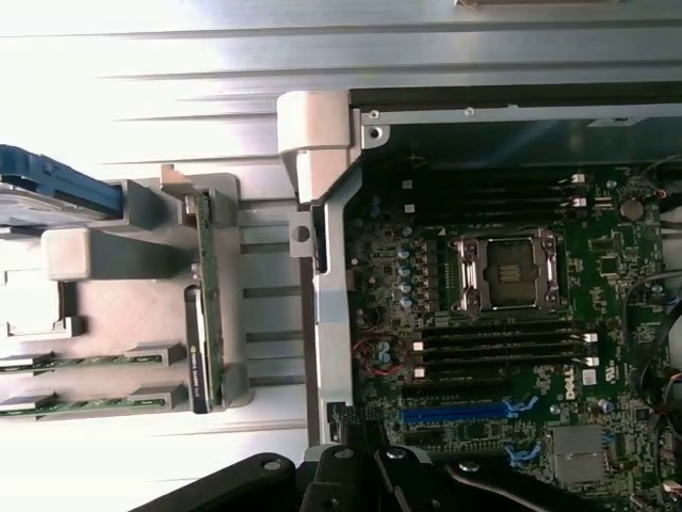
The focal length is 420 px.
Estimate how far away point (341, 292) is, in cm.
22.4
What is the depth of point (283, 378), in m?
0.38
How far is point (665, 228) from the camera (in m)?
0.39
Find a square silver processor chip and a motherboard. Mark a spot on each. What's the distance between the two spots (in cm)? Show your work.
Square silver processor chip: at (579, 445), depth ≈ 35.6 cm
Motherboard: at (491, 277), depth ≈ 36.4 cm
Offset in the image plane ≈ 16.1 cm
Depth offset = 36.4 − 35.6 = 0.8 cm
Total distance = √(offset in the image plane² + depth offset²) = √(16.1² + 0.8²) = 16.1 cm
